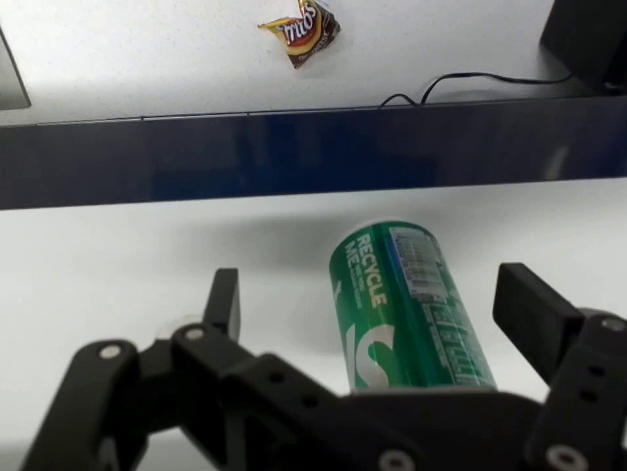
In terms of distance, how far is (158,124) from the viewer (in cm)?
26.3

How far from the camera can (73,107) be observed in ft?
2.803

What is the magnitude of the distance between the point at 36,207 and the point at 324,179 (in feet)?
0.437

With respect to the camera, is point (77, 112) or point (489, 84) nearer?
point (77, 112)

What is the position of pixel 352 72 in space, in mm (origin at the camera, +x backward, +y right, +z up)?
(-879, 70, 298)

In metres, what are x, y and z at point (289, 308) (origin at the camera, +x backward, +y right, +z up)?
(-0.265, -0.014, -0.040)

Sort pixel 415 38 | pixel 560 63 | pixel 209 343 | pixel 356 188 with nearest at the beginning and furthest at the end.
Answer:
1. pixel 209 343
2. pixel 356 188
3. pixel 415 38
4. pixel 560 63

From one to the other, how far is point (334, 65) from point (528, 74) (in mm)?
372

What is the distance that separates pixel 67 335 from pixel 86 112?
2.364 feet

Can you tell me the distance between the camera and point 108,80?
829 mm

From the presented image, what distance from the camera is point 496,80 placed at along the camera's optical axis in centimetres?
92.6

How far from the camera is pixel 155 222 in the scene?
0.723ft

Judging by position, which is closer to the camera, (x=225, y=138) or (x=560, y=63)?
(x=225, y=138)

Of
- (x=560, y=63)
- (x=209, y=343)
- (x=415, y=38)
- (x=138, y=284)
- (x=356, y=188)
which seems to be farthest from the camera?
(x=560, y=63)

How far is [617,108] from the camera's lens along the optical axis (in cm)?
28.3

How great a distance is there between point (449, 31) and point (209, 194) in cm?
76.9

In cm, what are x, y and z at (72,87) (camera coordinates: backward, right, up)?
(-82.8, -43.5, 26.6)

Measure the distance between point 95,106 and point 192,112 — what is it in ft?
0.591

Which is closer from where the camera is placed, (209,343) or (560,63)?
(209,343)

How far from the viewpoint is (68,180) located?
0.223 meters

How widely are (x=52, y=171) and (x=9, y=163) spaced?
25 millimetres

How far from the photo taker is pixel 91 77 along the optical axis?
0.819m

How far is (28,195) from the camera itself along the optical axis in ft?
0.700
